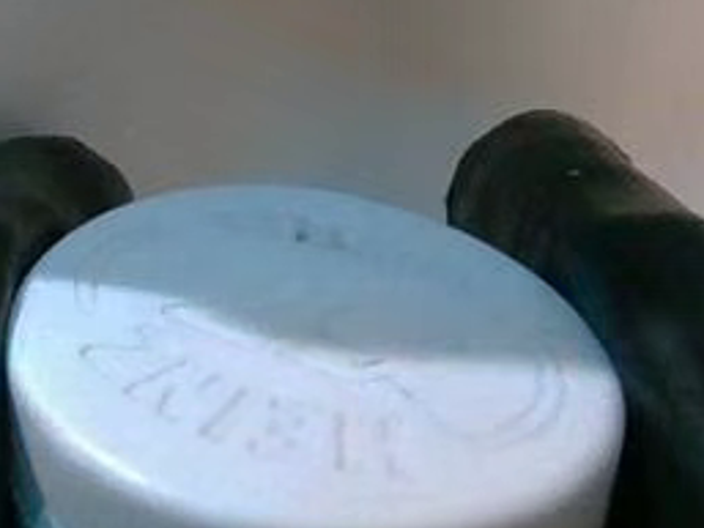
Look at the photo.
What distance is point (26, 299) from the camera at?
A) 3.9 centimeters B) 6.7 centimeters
B) 6.7 centimeters
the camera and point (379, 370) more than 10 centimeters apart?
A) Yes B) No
B) No
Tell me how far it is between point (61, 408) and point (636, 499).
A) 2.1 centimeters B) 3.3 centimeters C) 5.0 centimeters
B) 3.3 centimeters
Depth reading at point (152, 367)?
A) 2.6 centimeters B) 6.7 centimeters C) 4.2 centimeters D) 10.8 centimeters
B) 6.7 centimeters
